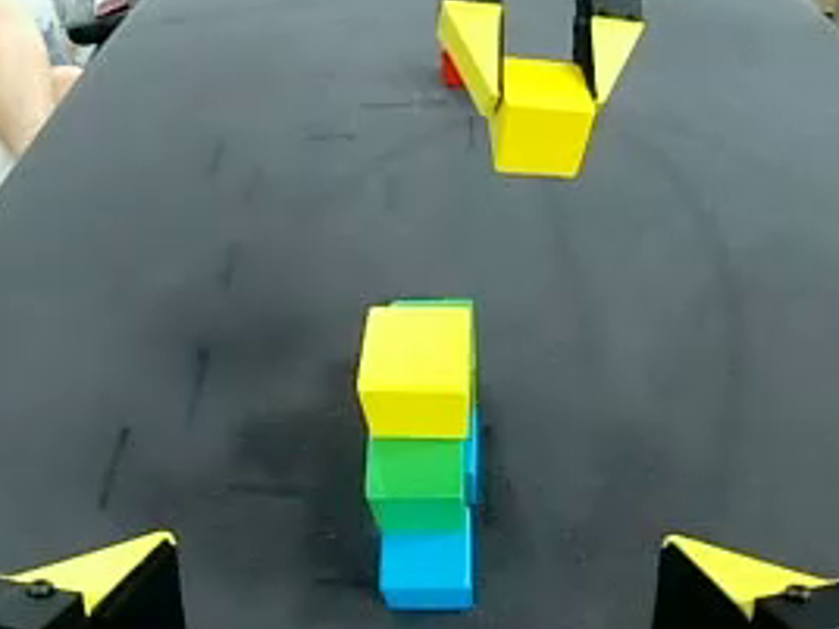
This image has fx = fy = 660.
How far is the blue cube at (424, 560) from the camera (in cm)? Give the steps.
Actual span ~ 3.0 cm
Opposite edges: (380, 560), (471, 560)
Span in the image = 471 - 380 = 91 px
Depth = focal length * actual span / span in the image = 660 * 3.0 / 91 = 21.8 cm
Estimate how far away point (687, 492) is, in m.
0.243
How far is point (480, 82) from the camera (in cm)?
21.7
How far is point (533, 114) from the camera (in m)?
0.211
